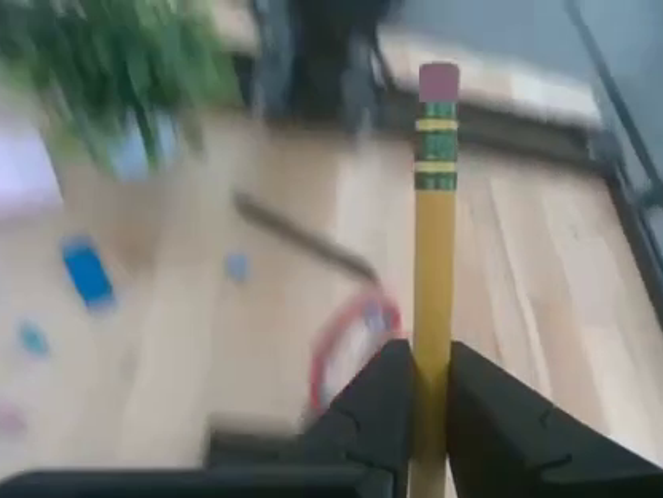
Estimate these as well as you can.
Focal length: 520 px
depth of the potted plant
(Unit: cm) No need to be exact. -> I'd estimate 34 cm.
Say whether the potted plant is left of the gripper. Return a boolean. -> true
Where is the potted plant vertically relative to where my hand is pointing, in the wrist camera image, in cm? No need to be exact. -> Shift 7 cm up to line up.
